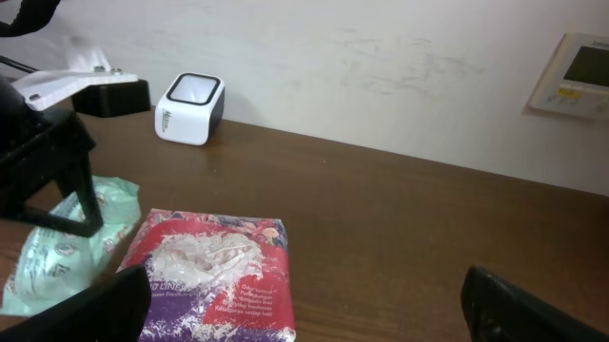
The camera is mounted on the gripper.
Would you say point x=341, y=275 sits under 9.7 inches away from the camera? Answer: no
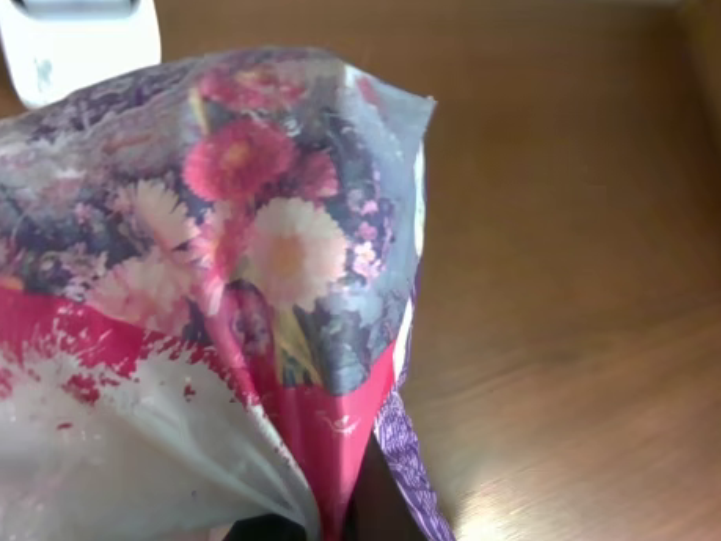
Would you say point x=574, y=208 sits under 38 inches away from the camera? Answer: yes
